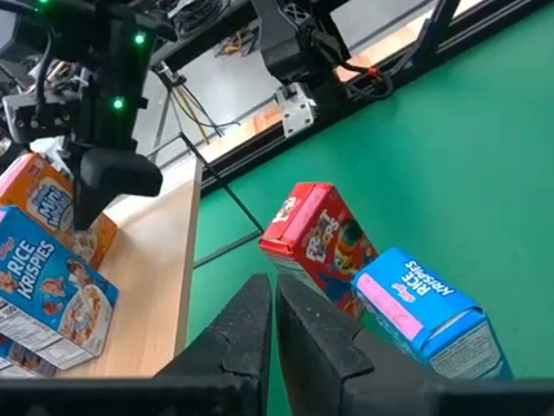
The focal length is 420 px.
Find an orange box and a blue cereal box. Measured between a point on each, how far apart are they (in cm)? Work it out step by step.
Orange box: pixel (31, 187), depth ≈ 39.8 cm
Blue cereal box: pixel (14, 279), depth ≈ 30.1 cm
Offset across the image ≈ 8.1 cm
Depth offset = 39.8 - 30.1 = 9.7 cm
Straight-line distance = √(offset across the image² + depth offset²) = √(8.1² + 9.7²) = 12.6 cm
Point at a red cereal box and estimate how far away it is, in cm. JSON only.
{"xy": [315, 244], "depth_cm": 34.6}
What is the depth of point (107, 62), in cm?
35.8
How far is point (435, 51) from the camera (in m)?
0.577
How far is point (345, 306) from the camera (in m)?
0.380
